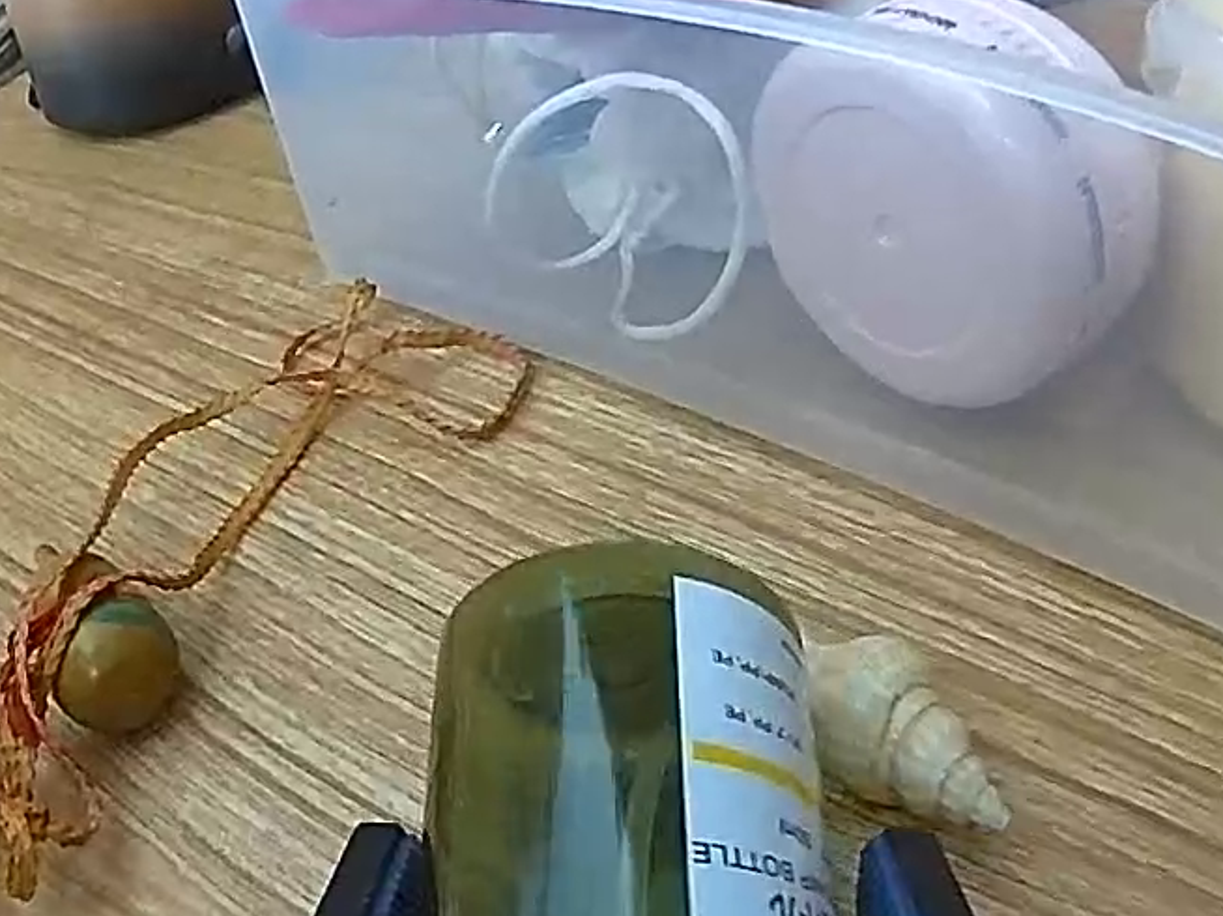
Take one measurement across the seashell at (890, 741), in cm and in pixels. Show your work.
Real size ≈ 2.6 cm
Edge pixels: (839, 640), (934, 826)
Size in pixels = √((934 - 839)² + (826 - 640)²) = 209 px
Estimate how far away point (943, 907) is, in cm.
9.8
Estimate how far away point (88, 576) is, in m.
0.152
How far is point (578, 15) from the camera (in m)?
0.139
